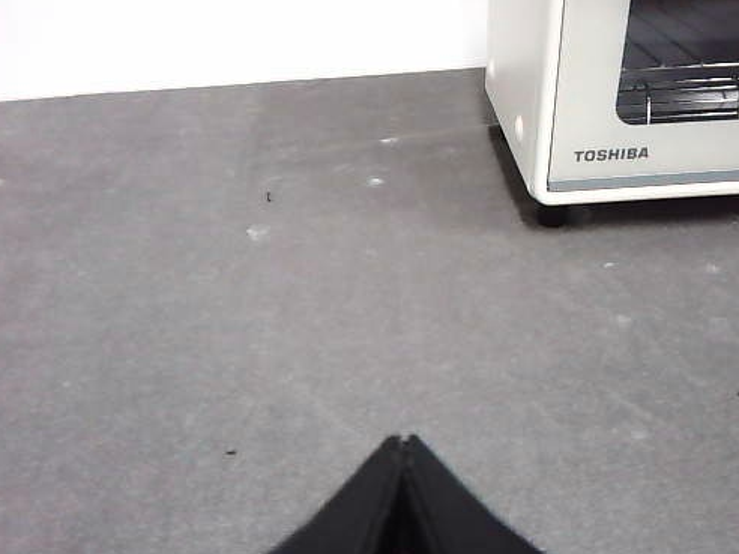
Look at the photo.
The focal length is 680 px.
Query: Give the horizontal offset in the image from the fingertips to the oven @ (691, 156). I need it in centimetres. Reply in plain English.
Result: The side-to-side move that centers the gripper on the oven @ (691, 156) is 16.0cm to the right.
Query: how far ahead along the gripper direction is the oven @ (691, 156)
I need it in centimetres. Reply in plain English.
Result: Measured along the approach axis, the fingertips are short of the oven @ (691, 156) by 28.5cm.
